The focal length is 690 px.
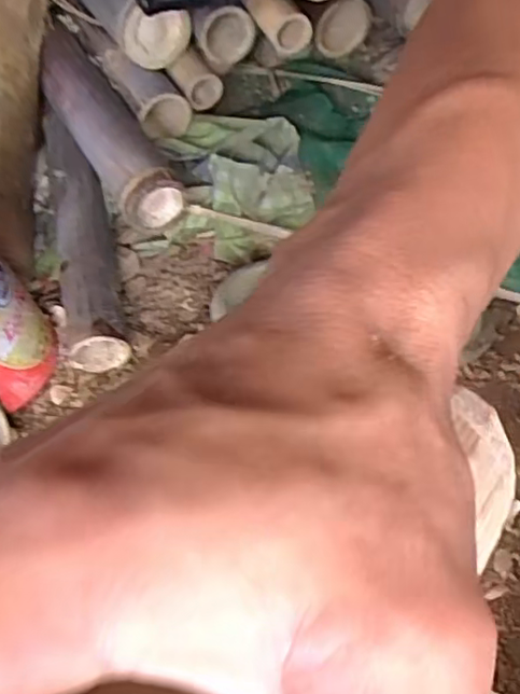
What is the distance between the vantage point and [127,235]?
72.2cm

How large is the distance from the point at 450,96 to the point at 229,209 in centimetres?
56.0

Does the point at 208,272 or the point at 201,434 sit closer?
the point at 201,434

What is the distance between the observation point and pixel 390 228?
133 millimetres

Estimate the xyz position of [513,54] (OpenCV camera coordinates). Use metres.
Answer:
(0.061, -0.070, 0.168)

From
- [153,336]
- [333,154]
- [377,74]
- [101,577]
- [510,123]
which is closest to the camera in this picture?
[101,577]

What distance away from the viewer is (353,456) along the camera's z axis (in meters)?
0.101

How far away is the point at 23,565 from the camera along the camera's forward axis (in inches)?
3.31

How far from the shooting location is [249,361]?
114mm

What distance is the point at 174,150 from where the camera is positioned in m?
0.741

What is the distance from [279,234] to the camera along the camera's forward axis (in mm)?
695

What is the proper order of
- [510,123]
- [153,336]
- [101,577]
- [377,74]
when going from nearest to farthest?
[101,577], [510,123], [153,336], [377,74]

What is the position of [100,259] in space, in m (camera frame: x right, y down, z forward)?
(-0.147, -0.080, 0.660)

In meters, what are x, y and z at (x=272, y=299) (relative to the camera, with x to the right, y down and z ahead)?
(0.003, -0.009, 0.130)

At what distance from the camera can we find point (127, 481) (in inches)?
3.64

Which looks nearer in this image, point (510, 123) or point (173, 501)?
point (173, 501)

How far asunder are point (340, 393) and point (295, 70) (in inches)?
32.46

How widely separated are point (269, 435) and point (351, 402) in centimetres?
1.6

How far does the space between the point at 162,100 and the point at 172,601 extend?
71.0cm

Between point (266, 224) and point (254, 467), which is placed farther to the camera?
point (266, 224)

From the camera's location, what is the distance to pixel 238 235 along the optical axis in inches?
27.78

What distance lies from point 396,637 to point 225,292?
541mm

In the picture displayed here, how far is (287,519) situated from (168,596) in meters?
0.018
